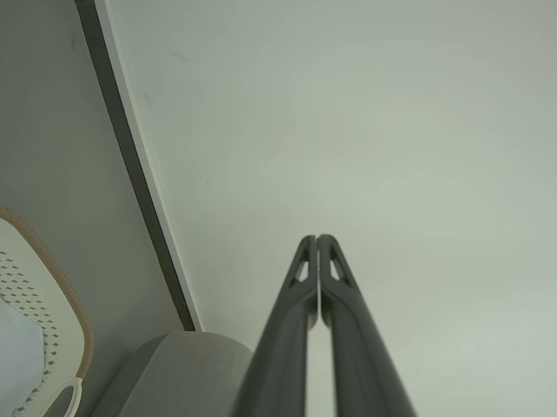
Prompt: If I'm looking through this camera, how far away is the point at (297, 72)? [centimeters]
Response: 58.6 centimetres

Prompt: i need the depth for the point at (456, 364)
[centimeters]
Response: 91.6 centimetres

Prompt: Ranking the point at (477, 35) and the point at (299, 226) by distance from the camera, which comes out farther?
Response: the point at (299, 226)

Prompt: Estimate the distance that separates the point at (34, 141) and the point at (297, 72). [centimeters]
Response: 49.2 centimetres

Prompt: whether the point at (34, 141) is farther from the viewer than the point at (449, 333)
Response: no

